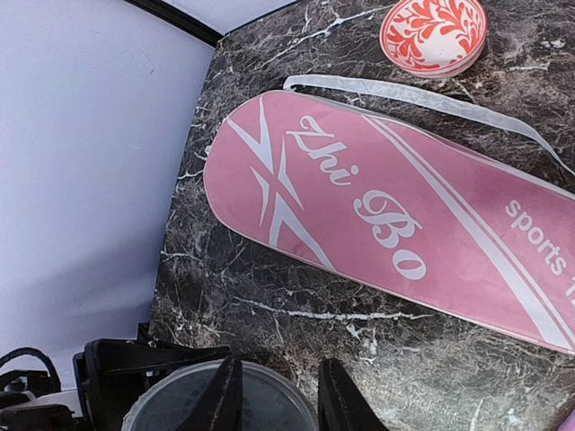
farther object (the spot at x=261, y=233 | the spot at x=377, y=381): The spot at x=261, y=233.
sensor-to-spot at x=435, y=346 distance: 24 centimeters.
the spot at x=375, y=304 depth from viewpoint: 29 centimeters.
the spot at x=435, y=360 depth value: 24 centimeters.
